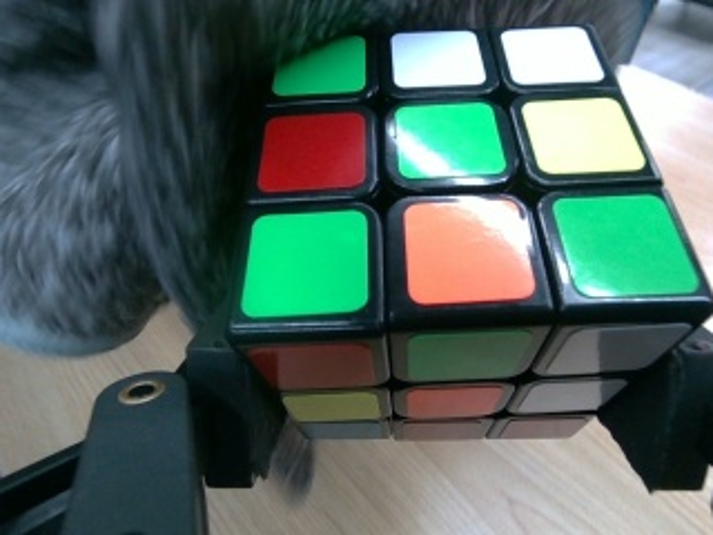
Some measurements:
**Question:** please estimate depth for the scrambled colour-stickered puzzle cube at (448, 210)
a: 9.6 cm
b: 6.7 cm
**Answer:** b

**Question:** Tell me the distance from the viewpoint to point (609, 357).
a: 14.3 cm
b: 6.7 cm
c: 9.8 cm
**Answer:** b

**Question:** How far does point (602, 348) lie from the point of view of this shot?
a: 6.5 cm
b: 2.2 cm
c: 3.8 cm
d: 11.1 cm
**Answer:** a

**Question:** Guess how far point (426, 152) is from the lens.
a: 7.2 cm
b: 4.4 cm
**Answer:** a

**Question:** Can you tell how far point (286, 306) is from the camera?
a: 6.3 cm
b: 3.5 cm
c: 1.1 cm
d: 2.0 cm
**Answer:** a

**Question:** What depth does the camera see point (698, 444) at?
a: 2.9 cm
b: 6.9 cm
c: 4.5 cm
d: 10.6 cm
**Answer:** b

